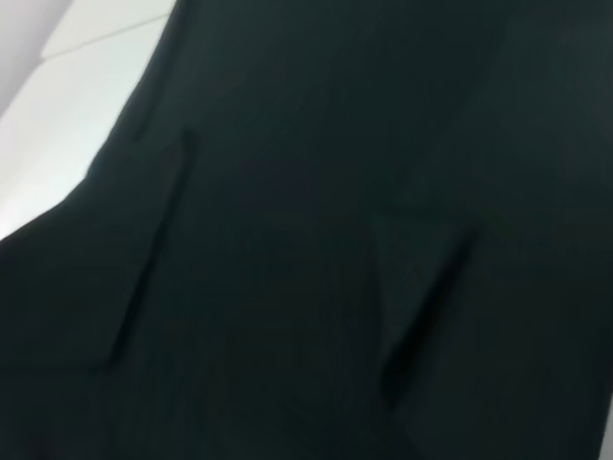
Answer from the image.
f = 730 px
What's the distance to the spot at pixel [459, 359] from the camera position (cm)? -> 27.3 cm
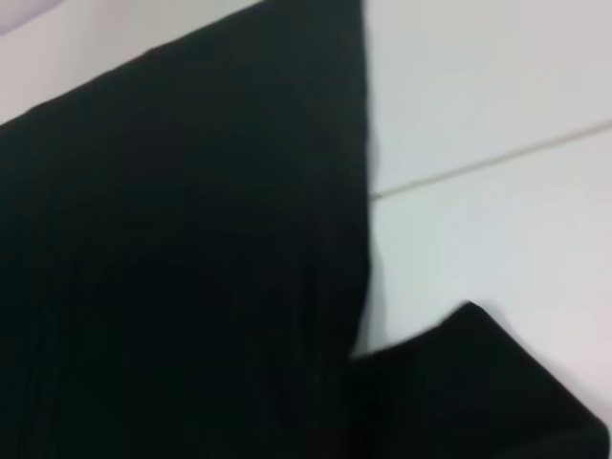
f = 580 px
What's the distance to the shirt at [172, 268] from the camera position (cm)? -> 38.7 cm
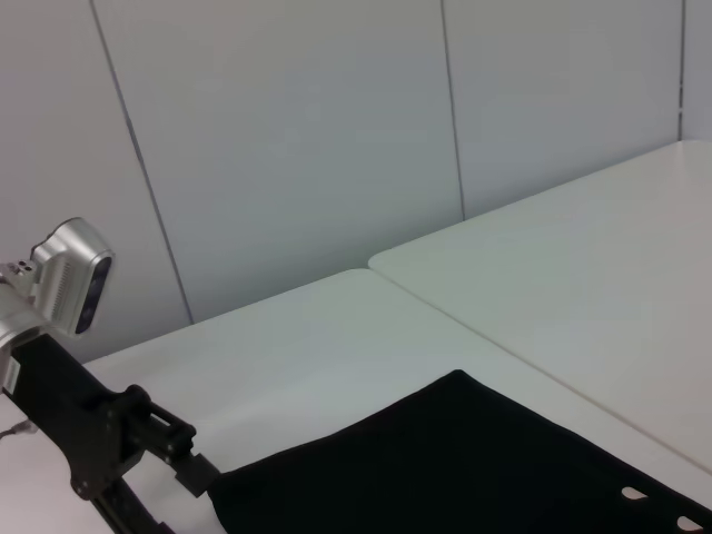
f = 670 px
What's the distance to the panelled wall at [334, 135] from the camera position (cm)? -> 80.6 cm
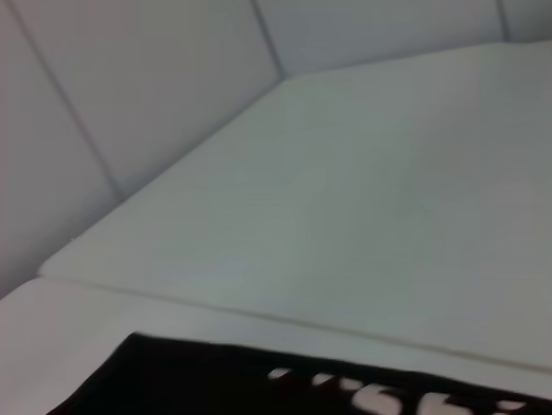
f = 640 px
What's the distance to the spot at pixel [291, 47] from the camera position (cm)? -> 106.4 cm
